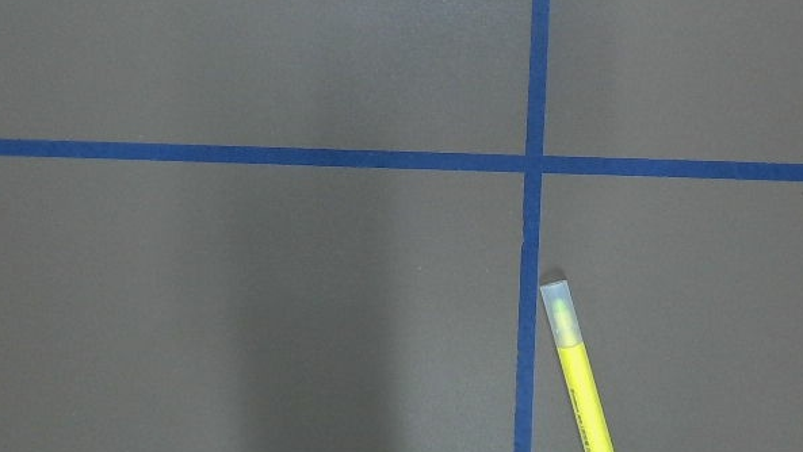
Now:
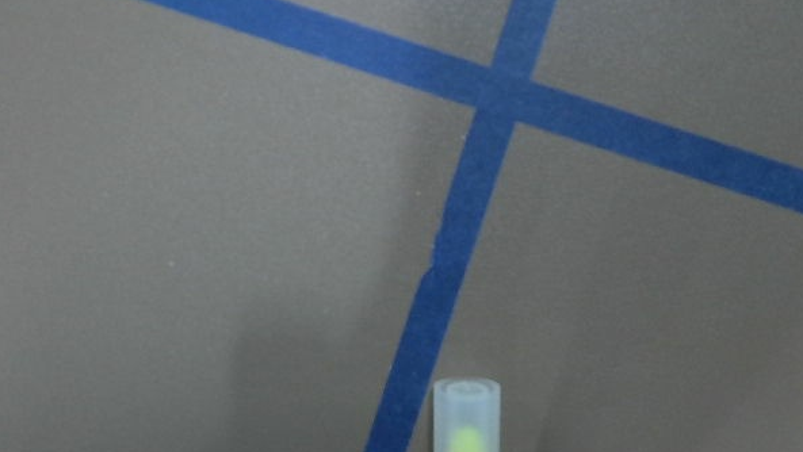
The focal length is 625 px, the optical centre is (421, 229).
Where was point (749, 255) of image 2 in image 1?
[655, 200]
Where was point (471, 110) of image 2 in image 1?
[523, 173]
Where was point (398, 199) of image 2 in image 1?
[503, 217]
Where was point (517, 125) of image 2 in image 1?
[543, 174]
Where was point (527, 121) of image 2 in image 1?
[546, 171]
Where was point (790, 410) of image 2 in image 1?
[694, 260]
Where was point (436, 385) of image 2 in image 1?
[541, 288]
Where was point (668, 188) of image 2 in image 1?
[612, 182]
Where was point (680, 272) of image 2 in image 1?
[628, 215]
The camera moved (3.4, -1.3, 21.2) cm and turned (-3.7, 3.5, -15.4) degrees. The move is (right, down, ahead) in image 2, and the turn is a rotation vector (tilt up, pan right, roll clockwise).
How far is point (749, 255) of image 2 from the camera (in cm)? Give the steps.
Same point in image 1: (655, 200)
Lens distortion: small
With the camera's turn undone = (655, 200) rotated by (3.7, -3.5, 15.4) degrees = (618, 218)
Parallax in x = 618 - 749 = -131 px
Pixels from centre = 618 - 421 = 197 px
Depth = (focal length × move right - pixels from centre × move ahead) / parallax = (625 × 3.4 - 197 × 21.2) / (-131) = (2125 - 4176.4) / (-131) = -2051.4 / (-131) = 15.7 cm
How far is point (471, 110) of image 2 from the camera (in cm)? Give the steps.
Same point in image 1: (523, 173)
Lens distortion: small
With the camera's turn undone = (523, 173) rotated by (3.7, -3.5, 15.4) degrees = (502, 157)
Parallax in y = 157 - 110 = 47 px
Pixels from centre = 157 - 229 = -72 px
Depth = (focal length × move down - pixels from centre × move ahead) / parallax = (625 × (-1.3) - (-72) × 21.2) / 47 = (-812.5 - (-1526.4)) / 47 = 713.9 / 47 = 15.2 cm
